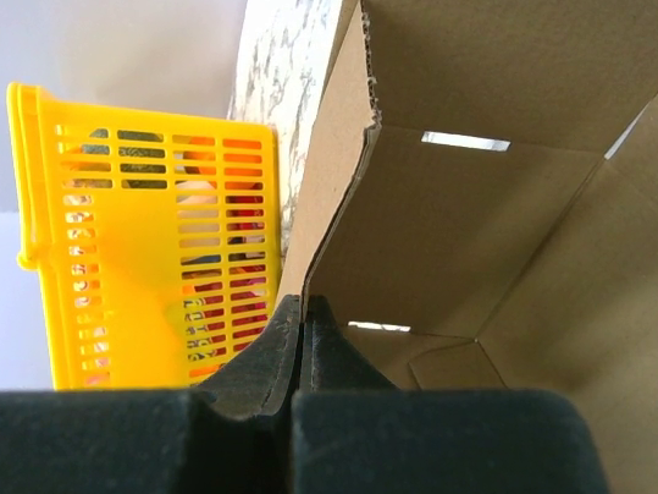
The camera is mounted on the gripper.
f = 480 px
Which is the far one, the spot at (136, 144) or the spot at (580, 174)? -> the spot at (136, 144)
Which is the more faraway one, the spot at (50, 446) or the spot at (579, 144)? -> the spot at (579, 144)
How far into the scene is the spot at (477, 378), counting from the camera? -> about 235 mm
What is the depth value of the spot at (580, 286)? -> about 186 mm
What's the 3D distance the spot at (136, 144) to the spot at (580, 174)? -> about 390 mm
